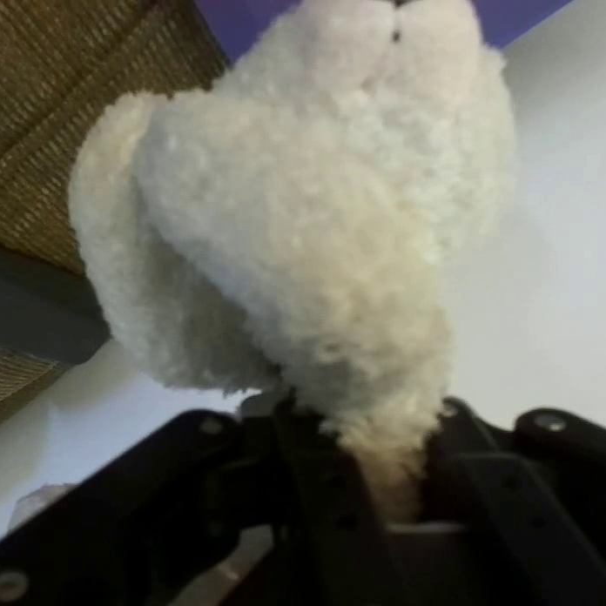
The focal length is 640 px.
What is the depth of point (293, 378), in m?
0.12
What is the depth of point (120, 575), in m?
0.09
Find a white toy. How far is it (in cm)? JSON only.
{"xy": [282, 194], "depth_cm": 10.7}
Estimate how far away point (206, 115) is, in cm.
11.3
